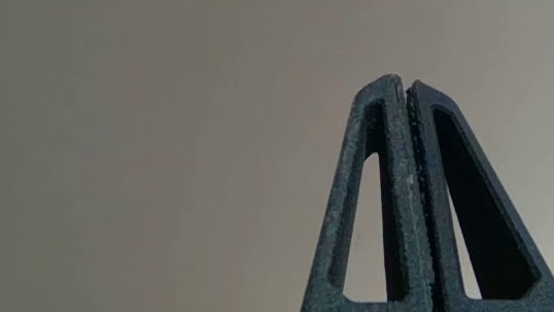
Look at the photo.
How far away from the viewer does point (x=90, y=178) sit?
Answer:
Around 0.692 metres.
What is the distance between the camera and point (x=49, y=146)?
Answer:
Point (x=49, y=146) sits about 0.666 metres away.
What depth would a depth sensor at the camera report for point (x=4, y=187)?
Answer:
0.710 metres, roughly.
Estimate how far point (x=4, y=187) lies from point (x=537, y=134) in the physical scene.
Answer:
Close to 0.533 metres.
